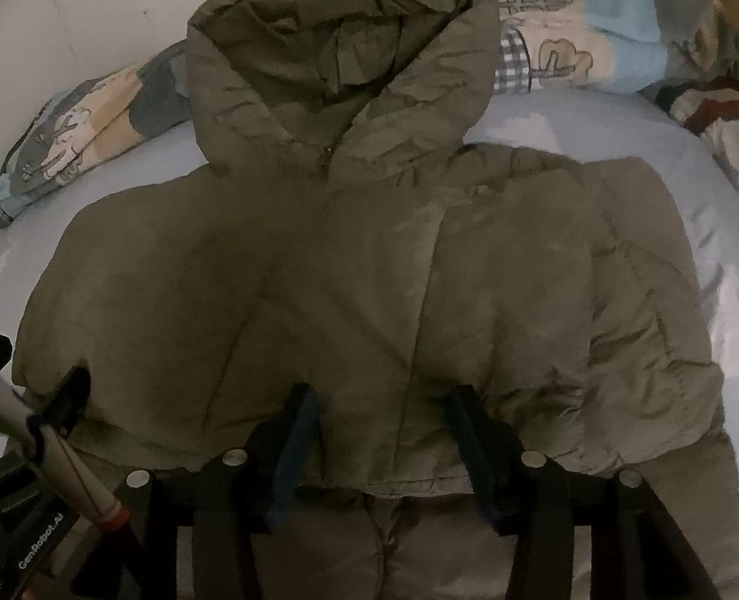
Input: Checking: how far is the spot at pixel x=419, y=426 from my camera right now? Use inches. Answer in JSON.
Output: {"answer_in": 4.4}
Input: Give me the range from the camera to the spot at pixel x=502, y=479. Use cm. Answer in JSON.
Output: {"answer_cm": 6.8}
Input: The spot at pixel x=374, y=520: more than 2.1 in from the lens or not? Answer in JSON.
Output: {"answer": true}
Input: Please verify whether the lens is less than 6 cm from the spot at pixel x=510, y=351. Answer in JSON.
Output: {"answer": false}
